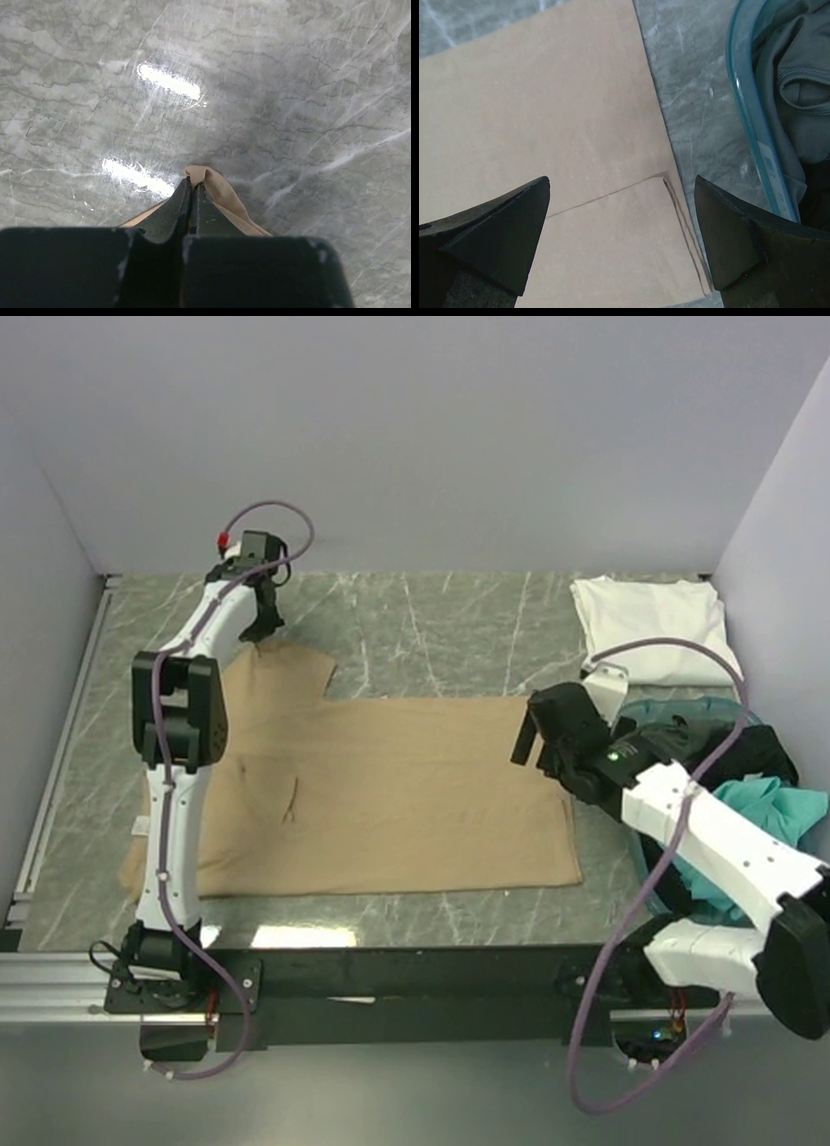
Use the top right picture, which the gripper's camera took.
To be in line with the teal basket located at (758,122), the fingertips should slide 9.0 centimetres right.
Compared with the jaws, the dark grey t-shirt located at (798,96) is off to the right.
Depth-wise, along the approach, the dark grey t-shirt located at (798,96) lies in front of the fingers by 7.2 centimetres.
